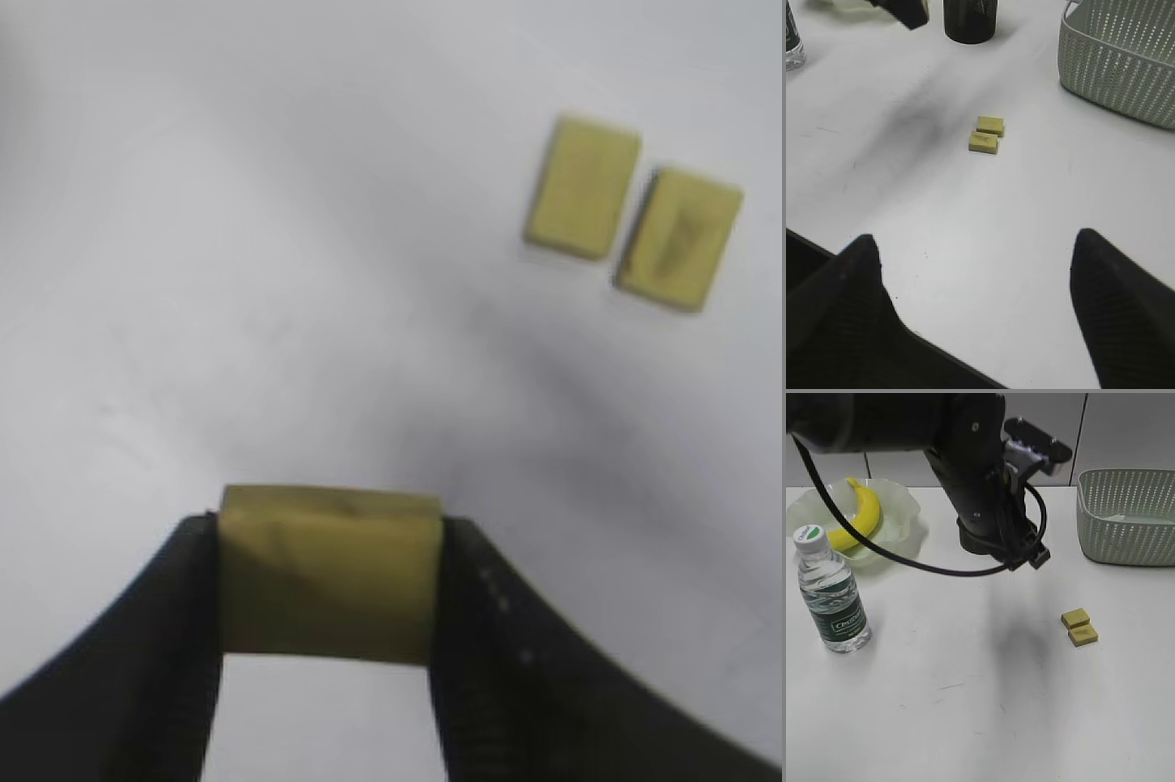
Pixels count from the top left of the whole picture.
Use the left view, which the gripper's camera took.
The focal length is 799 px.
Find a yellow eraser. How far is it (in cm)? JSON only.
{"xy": [332, 569], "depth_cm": 10.8}
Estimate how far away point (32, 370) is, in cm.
24.7
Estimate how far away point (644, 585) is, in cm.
22.2
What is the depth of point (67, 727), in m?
0.068
